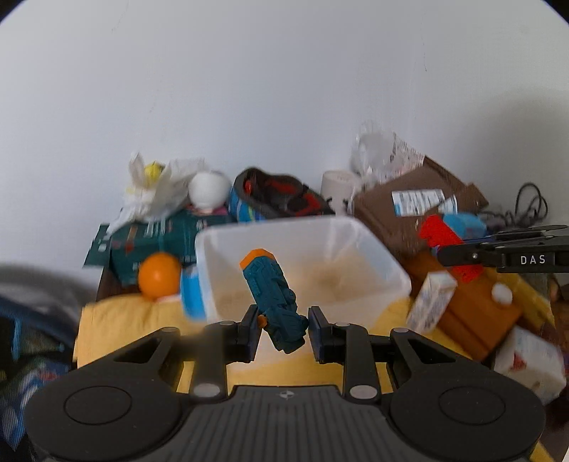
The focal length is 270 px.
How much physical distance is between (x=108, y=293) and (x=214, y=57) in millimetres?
551

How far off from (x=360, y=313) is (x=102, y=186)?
0.619 meters

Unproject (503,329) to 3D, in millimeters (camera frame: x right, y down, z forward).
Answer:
(366, 130, 314)

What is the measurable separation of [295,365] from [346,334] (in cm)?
29.8

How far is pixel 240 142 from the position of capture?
592mm

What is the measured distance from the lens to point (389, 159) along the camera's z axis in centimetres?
62.9

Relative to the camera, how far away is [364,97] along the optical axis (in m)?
0.626

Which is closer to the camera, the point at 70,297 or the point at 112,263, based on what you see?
the point at 112,263

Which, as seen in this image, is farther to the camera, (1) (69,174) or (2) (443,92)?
(2) (443,92)

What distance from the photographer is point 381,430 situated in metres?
0.045

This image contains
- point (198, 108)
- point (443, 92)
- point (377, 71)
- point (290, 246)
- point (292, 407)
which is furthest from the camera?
point (443, 92)

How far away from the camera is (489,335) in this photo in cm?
33.8

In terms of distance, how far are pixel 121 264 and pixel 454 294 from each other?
0.633 meters

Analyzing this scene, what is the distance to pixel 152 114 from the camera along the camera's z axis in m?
0.480

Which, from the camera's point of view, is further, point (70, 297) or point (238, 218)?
point (70, 297)

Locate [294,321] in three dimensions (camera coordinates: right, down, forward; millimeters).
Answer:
(5, 37, 138)

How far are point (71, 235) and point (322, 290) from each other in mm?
649

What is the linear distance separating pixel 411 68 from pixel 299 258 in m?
0.701

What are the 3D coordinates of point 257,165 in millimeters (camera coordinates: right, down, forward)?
(-68, -216, 641)

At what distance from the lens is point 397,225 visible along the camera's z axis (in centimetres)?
50.5

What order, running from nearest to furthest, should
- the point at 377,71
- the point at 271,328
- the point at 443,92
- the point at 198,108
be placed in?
1. the point at 271,328
2. the point at 198,108
3. the point at 377,71
4. the point at 443,92

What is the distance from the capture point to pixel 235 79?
503 mm

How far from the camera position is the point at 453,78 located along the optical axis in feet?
1.986
